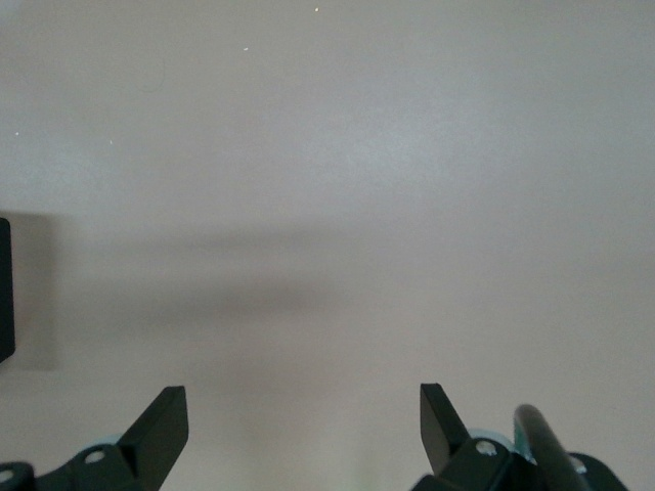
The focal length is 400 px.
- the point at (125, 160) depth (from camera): 23.1in
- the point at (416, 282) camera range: 24.2in
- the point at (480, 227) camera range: 23.6in
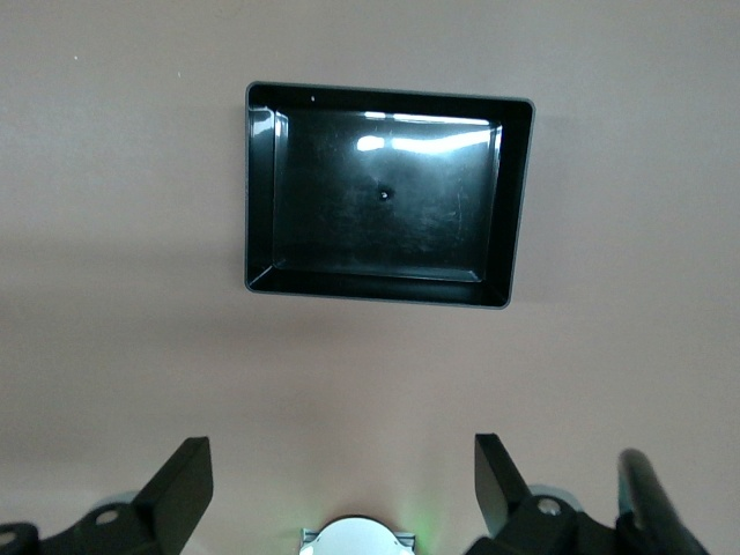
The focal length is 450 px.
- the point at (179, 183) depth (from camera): 24.4in
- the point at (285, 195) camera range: 24.3in
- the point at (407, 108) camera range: 22.2in
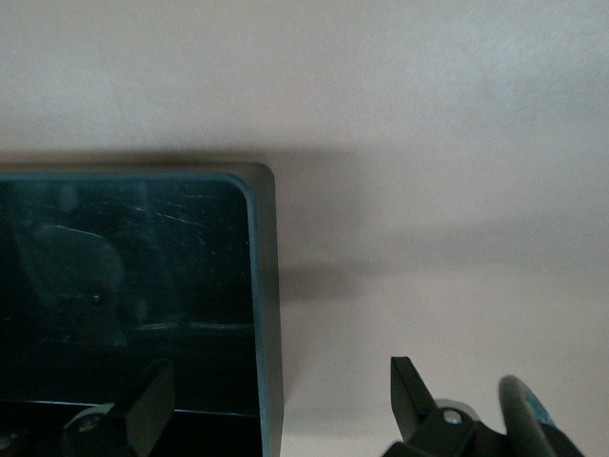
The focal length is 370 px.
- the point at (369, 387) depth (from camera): 11.9in
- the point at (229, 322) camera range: 11.0in
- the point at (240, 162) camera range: 9.8in
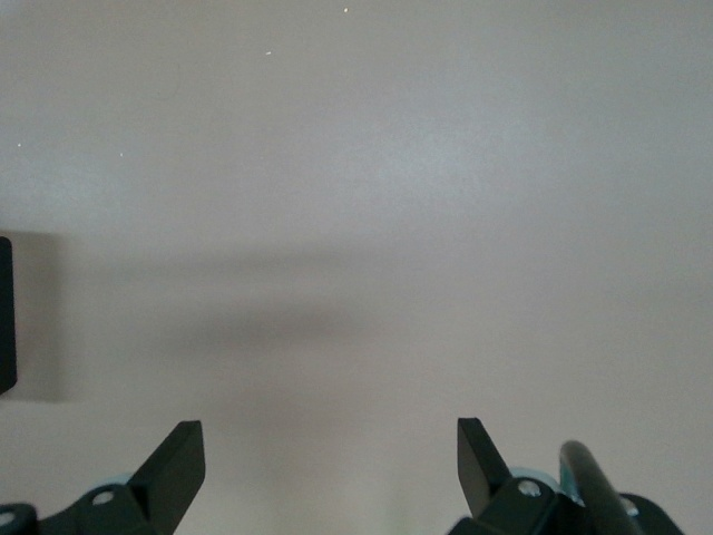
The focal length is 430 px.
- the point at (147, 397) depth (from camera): 25.1in
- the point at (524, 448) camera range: 25.5in
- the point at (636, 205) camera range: 23.2in
